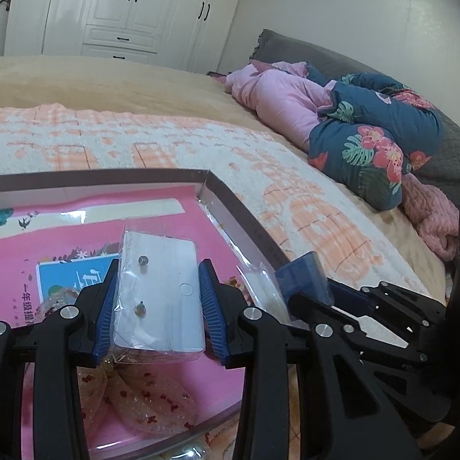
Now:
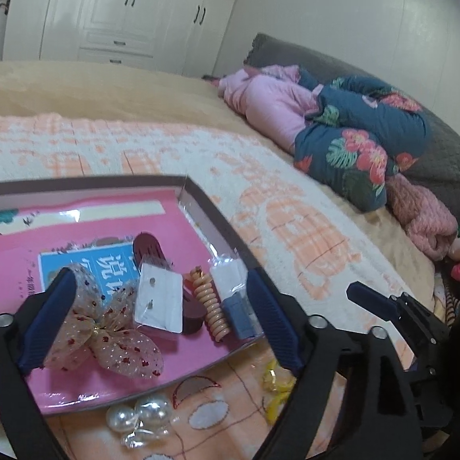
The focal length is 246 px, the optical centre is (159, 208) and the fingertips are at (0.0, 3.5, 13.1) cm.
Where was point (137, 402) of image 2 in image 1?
[169, 453]
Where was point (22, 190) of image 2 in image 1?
[18, 187]
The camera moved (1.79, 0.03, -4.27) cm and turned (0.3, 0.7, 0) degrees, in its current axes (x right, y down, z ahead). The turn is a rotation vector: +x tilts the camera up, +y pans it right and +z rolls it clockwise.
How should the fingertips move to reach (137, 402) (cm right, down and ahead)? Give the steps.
Same point in image 1: (169, 453)
Lens distortion: too large to triangulate
Estimated depth: about 11.8 cm
Right of the camera: about -1.4 cm
Down from the camera: about 12.3 cm
Offset = (right, down, depth) - fingertips = (-1.4, 12.3, 11.8) - (0.0, 3.5, 13.1) = (-1.4, 8.8, -1.3) cm
Is that point where the fingertips would close? no
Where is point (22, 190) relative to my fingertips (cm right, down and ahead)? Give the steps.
Same point in image 1: (18, 187)
Lens distortion: too large to triangulate
Estimated depth: about 24.6 cm
Right of the camera: about -15.5 cm
Down from the camera: about -2.0 cm
Offset = (right, down, depth) - fingertips = (-15.5, -2.0, 24.6) - (0.0, 3.5, 13.1) = (-15.5, -5.5, 11.5) cm
Is that point where the fingertips would close? no
